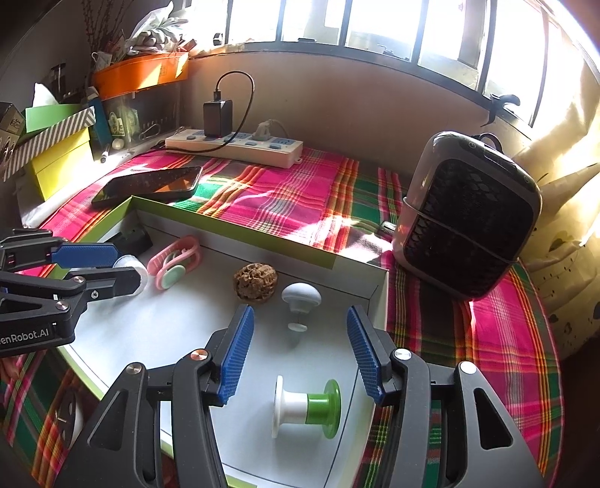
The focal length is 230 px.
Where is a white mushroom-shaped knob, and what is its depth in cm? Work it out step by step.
Position in the image: (301, 297)
Endpoints: (292, 283), (310, 310)
Apparent size = sqrt((310 - 292)**2 + (310 - 283)**2) = 32 px
Physical size ~ 2.1 cm
Distance from the camera = focal length * physical size / apparent size = 230 * 2.1 / 32 = 15.1 cm
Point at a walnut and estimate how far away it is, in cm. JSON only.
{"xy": [256, 280], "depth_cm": 13.9}
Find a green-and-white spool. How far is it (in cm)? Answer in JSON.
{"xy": [306, 407], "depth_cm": 9.1}
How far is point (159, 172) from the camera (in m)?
0.271
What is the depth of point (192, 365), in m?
0.068
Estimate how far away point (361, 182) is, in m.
0.330
